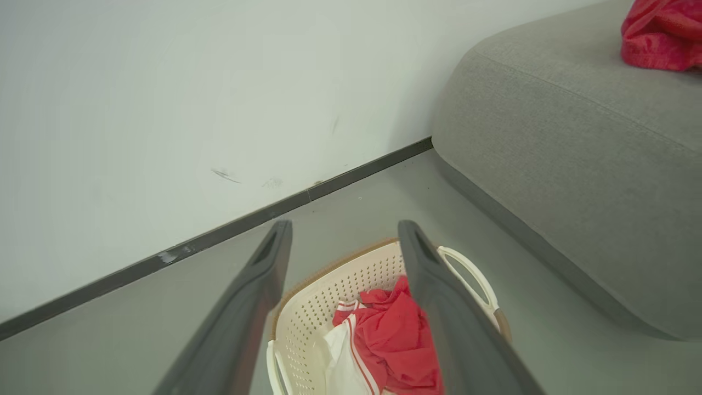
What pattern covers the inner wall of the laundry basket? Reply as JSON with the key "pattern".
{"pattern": "rows of small holes"}

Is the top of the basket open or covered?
Open

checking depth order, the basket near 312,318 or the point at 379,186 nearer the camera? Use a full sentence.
The basket near 312,318 and the point at 379,186 differ in depth, and the closer of them is the basket near 312,318.

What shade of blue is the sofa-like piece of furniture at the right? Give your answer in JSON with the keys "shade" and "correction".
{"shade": null, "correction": "The furniture is grey, not blue."}

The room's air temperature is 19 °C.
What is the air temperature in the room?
19 °C

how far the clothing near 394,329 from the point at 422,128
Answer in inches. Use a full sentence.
distance from the clothing near 394,329 to the point at 422,128 is roughly 21.0 inches

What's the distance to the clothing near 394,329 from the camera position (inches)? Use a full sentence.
The distance from the camera to the clothing near 394,329 comes out to 16.9 inches.

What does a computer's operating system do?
It manages the computer's hardware and lets other programs run on it.

